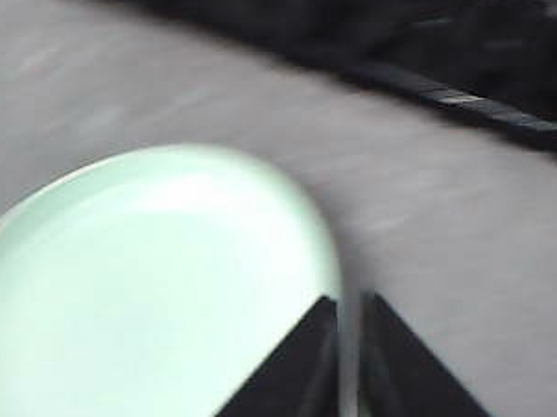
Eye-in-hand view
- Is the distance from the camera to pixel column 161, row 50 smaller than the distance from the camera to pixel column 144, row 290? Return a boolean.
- false
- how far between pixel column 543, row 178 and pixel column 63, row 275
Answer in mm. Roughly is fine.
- 277mm
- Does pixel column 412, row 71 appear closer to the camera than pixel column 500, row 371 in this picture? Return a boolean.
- false
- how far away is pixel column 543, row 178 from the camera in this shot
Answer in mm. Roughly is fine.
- 475mm
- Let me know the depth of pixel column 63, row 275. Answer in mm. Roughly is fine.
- 478mm
